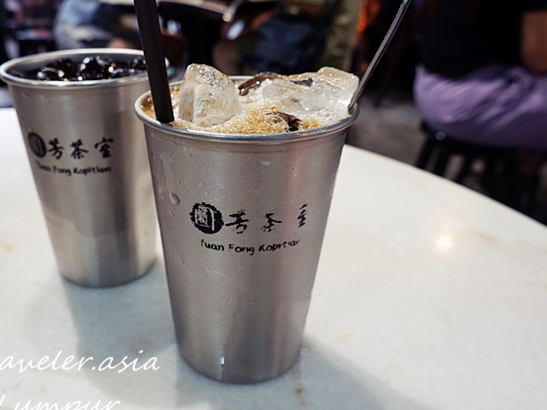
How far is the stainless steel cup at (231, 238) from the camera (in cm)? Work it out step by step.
Edges: (245, 134), (245, 383)
Physical span ≈ 11.2 cm
Span in the image = 383 − 134 = 249 px
Focal length ≈ 510 px
Distance from the camera = focal length × physical span / span in the image = 510 × 11.2 / 249 = 22.9 cm
